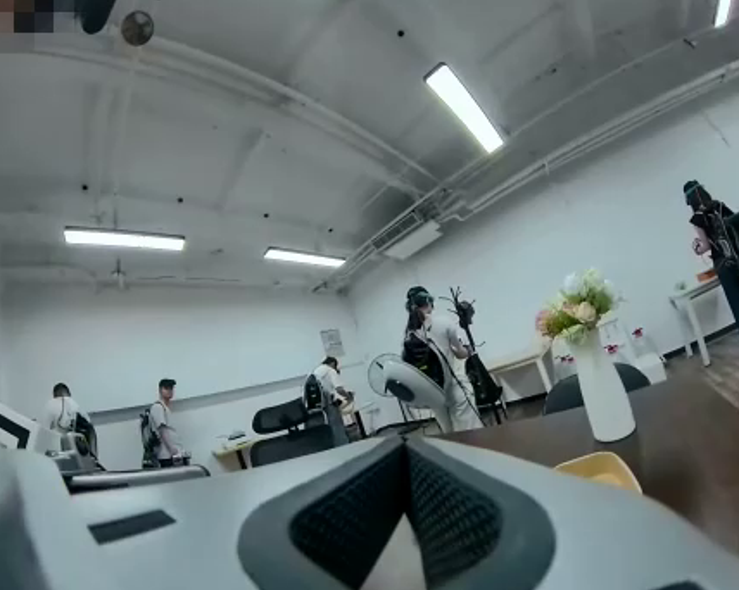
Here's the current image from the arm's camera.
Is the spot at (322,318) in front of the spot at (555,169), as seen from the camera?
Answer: Nope.
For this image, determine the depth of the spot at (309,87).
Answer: The depth is 2.06 meters.
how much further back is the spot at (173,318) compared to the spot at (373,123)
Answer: Something like 0.59 meters.
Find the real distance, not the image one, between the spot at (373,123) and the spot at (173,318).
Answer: Around 3.47 meters.
